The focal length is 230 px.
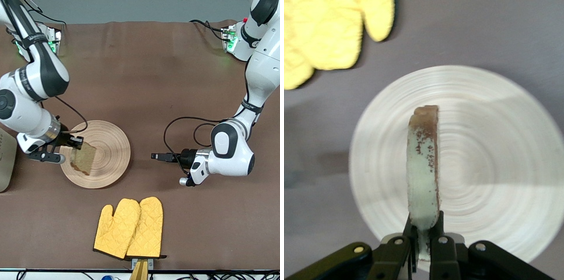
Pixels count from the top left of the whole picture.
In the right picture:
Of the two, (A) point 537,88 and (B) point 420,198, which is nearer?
(B) point 420,198

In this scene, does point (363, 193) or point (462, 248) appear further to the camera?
point (363, 193)

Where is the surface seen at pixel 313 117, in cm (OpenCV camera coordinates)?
(-19.1, -3.9, 40.5)

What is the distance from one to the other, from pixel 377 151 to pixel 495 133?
0.566 ft

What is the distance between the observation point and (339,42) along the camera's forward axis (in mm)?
345

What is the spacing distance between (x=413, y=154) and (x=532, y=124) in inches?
7.96

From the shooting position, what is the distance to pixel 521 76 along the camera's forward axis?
0.956ft

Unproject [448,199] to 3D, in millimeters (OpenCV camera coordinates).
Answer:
(37, 90, 340)

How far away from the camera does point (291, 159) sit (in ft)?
1.435

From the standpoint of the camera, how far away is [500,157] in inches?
11.79

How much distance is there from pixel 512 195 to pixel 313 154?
0.344 meters

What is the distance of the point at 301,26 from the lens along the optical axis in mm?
354

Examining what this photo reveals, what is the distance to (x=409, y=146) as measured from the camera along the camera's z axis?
0.119m

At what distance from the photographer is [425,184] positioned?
120 millimetres

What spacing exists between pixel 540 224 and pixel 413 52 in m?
0.293

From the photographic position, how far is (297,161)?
434 millimetres

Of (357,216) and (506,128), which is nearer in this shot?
(506,128)
